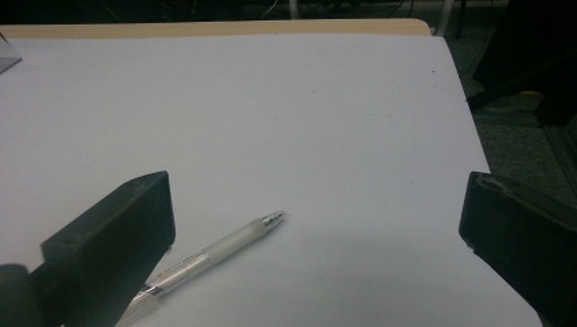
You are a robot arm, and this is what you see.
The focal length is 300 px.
[request] Measure the straight-line distance from point (x=57, y=221) to point (x=539, y=96). In millimetres, please. Reply in plain English.
[reply] Measured in 3D, the distance from point (x=57, y=221) to point (x=539, y=96) is 1500 mm.
[request] Please report the distance between the lens and point (x=57, y=221). In millimetres, please. Reply in plain English.
[reply] The image puts point (x=57, y=221) at a depth of 218 mm.
[request] Tell me the distance between the camera and point (x=353, y=286). In millimetres, please. Reply in plain English.
[reply] Looking through the camera, point (x=353, y=286) is about 163 mm away.
[request] How far is point (x=539, y=96) from me, looking through this camera? In millimetres, please. Reply in plain English.
[reply] The distance between the lens and point (x=539, y=96) is 1137 mm.
[request] Quick one: depth of point (x=444, y=146)? In millimetres, please. Reply in plain English.
[reply] The estimated depth of point (x=444, y=146) from the camera is 222 mm.
[request] Report the depth value at point (x=448, y=111). In millimetres, please. Reply in plain English.
[reply] The distance from the camera to point (x=448, y=111) is 247 mm.
[request] Along the viewing direction, how far away is point (x=17, y=161)? In millimetres, please. Reply in plain English.
[reply] Point (x=17, y=161) has a depth from the camera of 270 mm.
